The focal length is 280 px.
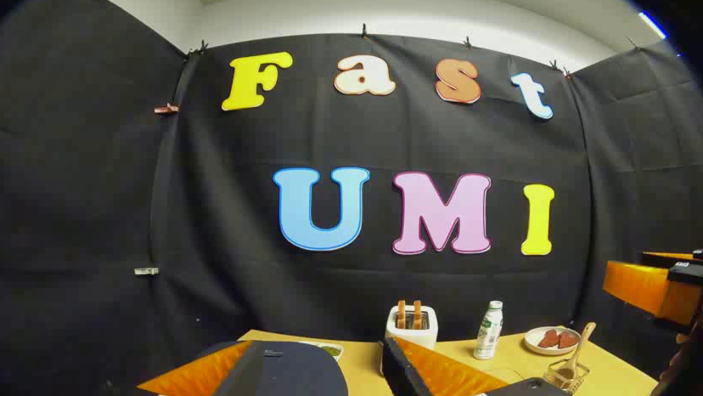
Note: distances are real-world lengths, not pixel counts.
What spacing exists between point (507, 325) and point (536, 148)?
0.755 m

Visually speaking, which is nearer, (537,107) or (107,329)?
(107,329)

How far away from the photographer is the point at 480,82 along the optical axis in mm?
950

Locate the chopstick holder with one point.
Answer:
[566, 375]

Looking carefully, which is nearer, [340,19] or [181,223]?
[181,223]

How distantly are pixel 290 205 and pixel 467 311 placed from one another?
75.8cm

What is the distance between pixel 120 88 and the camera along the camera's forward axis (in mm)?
626

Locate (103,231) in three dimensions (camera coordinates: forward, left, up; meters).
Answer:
(0.589, 0.785, -0.104)

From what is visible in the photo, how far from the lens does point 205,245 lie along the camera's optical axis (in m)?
0.878

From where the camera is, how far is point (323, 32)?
104.5cm

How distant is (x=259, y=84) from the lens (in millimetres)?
974

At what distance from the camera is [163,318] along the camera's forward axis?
77.9 centimetres

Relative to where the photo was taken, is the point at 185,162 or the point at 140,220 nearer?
the point at 140,220

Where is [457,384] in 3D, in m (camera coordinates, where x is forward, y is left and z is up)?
(0.078, -0.045, -0.082)

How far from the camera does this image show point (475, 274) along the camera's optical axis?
84.2 cm

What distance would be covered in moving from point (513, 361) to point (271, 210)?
0.956m

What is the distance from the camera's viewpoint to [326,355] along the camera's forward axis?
15.18 inches

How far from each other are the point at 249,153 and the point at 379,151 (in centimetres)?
46.9
